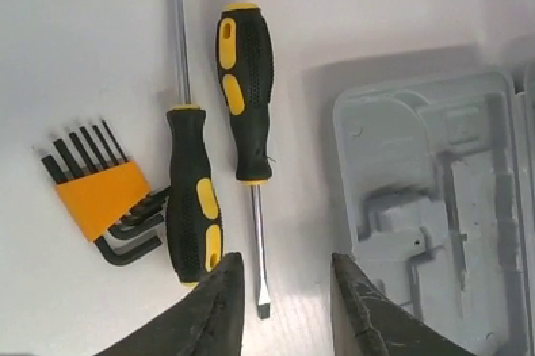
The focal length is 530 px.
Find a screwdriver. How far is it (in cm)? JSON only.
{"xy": [243, 48], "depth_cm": 23.5}
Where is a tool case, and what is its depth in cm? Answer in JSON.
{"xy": [474, 236], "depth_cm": 32.3}
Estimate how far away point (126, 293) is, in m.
0.250
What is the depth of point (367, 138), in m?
0.281
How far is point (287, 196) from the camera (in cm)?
27.8
